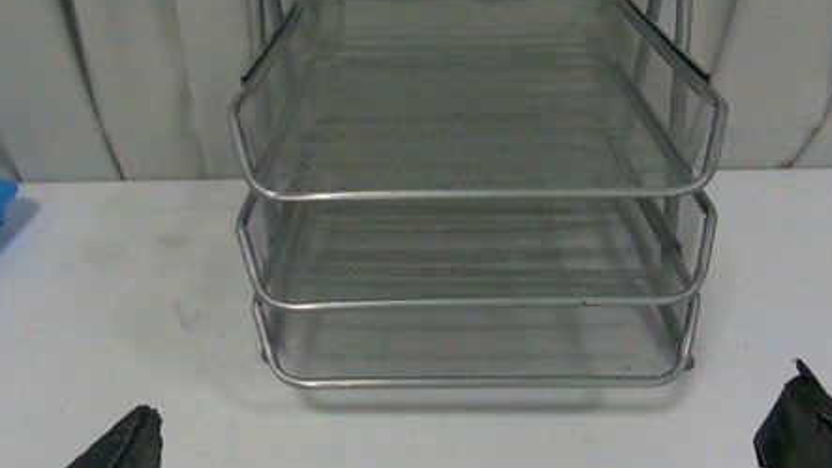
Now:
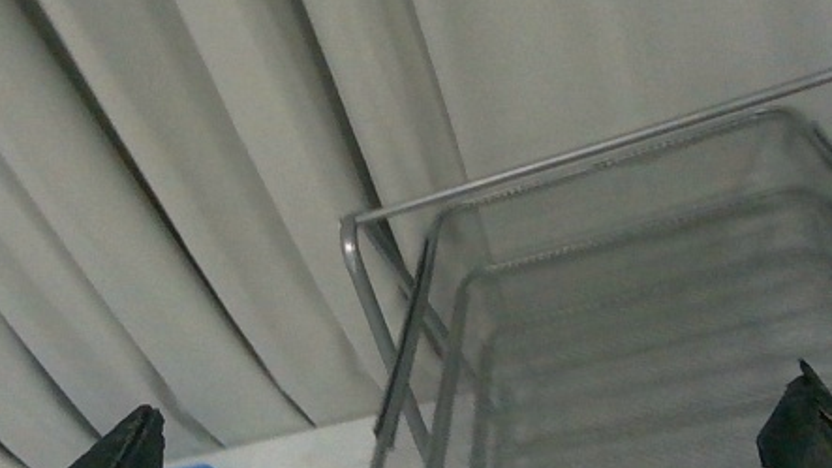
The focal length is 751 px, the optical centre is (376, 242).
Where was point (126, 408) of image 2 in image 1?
out of view
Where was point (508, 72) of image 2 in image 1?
out of view
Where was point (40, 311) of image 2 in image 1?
out of view
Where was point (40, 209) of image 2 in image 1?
out of view
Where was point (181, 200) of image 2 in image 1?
out of view
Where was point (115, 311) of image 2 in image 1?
out of view
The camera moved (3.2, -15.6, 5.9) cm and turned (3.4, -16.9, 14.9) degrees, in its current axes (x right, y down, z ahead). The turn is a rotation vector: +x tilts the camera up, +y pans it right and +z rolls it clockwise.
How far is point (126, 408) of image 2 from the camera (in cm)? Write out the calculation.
Match in image 1: out of view, so can't triangulate
Estimated depth ≈ 72.1 cm
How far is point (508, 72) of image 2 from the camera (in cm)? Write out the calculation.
Match in image 1: out of view, so can't triangulate
Estimated depth ≈ 50.6 cm
